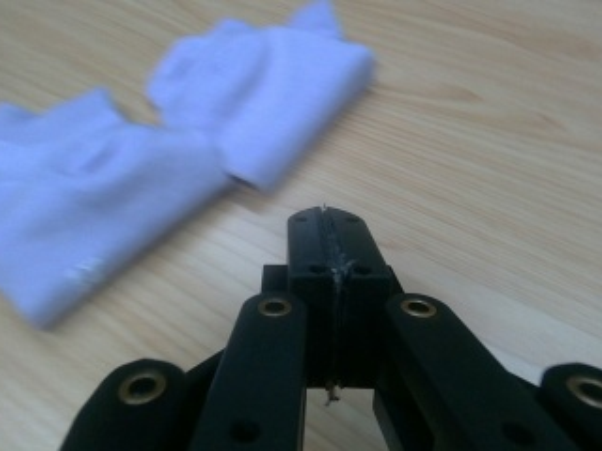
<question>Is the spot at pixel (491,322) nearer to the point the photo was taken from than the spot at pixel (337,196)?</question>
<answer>yes</answer>
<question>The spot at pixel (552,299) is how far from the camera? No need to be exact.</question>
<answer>The depth is 0.15m.</answer>
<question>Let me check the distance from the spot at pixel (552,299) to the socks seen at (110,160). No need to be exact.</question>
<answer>roughly 0.17m</answer>
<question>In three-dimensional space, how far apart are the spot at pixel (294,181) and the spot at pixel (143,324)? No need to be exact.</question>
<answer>0.08m or so.</answer>
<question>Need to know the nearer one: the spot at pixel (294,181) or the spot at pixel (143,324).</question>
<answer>The spot at pixel (143,324) is closer to the camera.</answer>
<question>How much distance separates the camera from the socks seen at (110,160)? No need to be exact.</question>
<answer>About 0.15m.</answer>
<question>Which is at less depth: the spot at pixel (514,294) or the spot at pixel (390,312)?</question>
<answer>The spot at pixel (390,312) sits closer.</answer>
